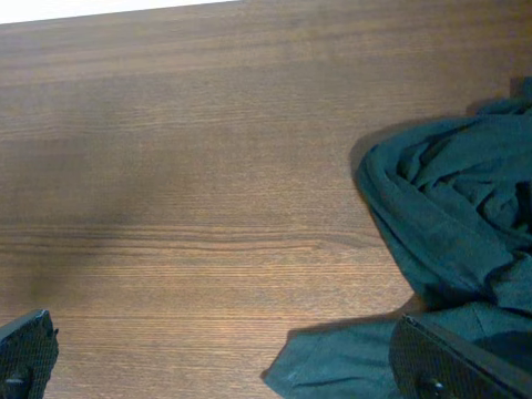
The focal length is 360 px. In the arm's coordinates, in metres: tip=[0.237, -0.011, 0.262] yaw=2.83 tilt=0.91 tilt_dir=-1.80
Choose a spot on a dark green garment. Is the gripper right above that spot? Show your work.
Dark green garment: pixel (468, 182)
Where the gripper would land: (250, 368)
Error right in the image ≈ 0.227 m
Error up in the image ≈ 0.172 m
Image right, in the arm's axes = (cos(yaw), sin(yaw)) = (cos(2.83), sin(2.83)) = (-0.952, 0.307)
Image up, in the arm's axes = (-sin(yaw), cos(yaw)) = (-0.307, -0.952)
Move = error right · image right + error up · image up = 0.227 · (-0.952, 0.307) + 0.172 · (-0.307, -0.952) = (-0.269, -0.094) m
New position = tip + move = (0.237, -0.011) + (-0.269, -0.094) = (-0.032, -0.105) m
Distance to move = √((-0.269)² + (-0.094)²) = 0.285 m
Lined up (within 0.02 m)? 0.285 ≥ 0.02, so no
